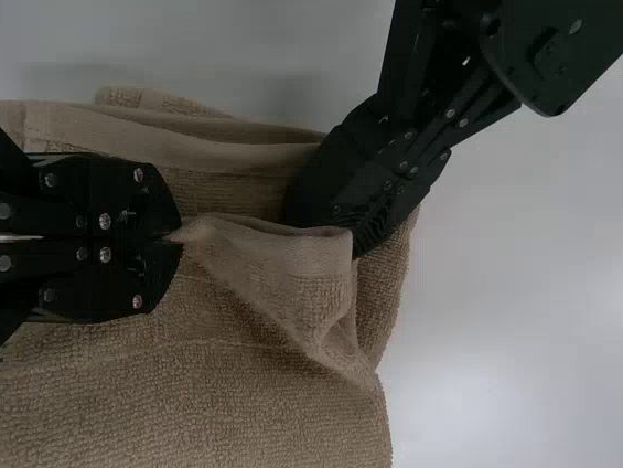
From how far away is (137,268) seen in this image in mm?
165

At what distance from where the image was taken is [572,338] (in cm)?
33.3

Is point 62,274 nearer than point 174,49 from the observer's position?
Yes

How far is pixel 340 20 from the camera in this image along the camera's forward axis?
31.6 cm

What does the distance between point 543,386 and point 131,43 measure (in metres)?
0.390

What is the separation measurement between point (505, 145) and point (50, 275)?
27.5 cm

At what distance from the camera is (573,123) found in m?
0.309

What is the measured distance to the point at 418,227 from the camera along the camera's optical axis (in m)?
0.279

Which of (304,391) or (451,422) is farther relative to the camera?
(451,422)

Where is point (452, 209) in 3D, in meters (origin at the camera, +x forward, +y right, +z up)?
(0.285, 0.093, 0.016)

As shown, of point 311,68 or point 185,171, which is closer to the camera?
point 185,171

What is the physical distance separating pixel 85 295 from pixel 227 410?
138mm

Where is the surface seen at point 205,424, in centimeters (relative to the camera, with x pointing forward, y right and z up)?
(24.6, -6.0, -10.8)

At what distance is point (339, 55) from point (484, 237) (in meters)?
0.169

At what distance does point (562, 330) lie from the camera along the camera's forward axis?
32.9 cm

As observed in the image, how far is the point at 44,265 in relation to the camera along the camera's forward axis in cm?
12.6

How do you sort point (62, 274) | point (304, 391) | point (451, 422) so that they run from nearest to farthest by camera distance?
point (62, 274)
point (304, 391)
point (451, 422)

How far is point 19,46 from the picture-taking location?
0.913 feet

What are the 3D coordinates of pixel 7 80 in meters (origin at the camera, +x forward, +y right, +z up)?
(0.279, -0.192, 0.098)

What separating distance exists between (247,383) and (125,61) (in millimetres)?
225

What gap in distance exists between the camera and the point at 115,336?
9.95 inches

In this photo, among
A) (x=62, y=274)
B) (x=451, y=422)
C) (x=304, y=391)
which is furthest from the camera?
(x=451, y=422)

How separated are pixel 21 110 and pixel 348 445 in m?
0.247
